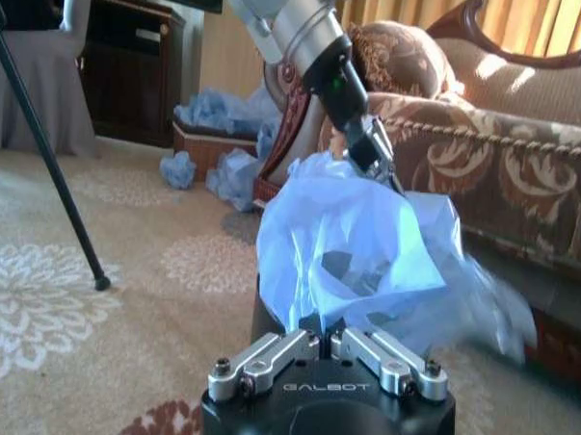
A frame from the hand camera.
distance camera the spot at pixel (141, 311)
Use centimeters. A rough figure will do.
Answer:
73
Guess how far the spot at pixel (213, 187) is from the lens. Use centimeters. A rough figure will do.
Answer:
152
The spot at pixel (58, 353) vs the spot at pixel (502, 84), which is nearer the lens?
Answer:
spot at pixel (58, 353)
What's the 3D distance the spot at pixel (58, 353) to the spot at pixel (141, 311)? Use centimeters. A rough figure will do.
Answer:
17
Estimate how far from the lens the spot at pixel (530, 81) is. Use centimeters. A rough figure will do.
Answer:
133
